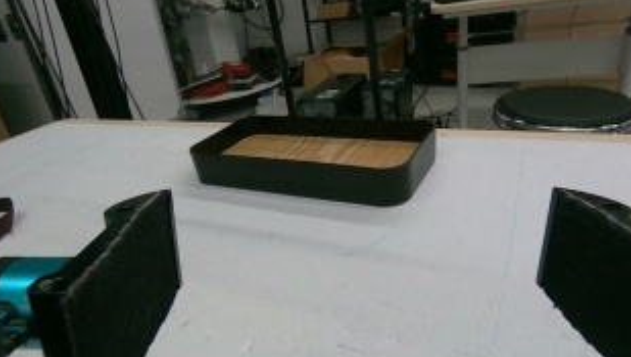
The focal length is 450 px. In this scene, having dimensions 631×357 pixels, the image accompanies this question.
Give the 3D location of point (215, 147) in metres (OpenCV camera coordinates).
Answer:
(-0.094, -0.029, 0.419)

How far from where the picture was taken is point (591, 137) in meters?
0.36

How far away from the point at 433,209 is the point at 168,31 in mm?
3192

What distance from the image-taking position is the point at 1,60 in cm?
235.5

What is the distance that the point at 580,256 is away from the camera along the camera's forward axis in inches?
3.39

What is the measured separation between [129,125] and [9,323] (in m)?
0.59

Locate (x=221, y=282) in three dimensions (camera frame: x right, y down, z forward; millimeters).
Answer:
(-55, 61, 256)

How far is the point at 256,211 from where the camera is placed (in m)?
0.33

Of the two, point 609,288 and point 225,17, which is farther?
point 225,17

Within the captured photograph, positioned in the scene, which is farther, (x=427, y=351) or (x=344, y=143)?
(x=344, y=143)

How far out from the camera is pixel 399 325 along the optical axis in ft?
0.68

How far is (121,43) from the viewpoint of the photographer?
2583mm

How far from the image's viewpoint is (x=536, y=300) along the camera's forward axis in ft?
0.69

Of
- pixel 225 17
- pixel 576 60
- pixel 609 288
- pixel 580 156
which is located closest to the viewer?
pixel 609 288

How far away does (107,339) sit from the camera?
6.8 cm

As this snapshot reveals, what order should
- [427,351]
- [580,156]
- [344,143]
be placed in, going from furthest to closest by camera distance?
[344,143]
[580,156]
[427,351]

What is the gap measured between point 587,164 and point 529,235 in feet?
0.36

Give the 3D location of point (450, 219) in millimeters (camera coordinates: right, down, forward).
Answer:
(86, 26, 283)

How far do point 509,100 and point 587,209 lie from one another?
1177mm

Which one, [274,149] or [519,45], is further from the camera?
[519,45]

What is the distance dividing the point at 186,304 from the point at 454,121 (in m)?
2.01

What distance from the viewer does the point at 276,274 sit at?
0.26 meters

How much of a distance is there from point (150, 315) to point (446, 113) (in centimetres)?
236.8
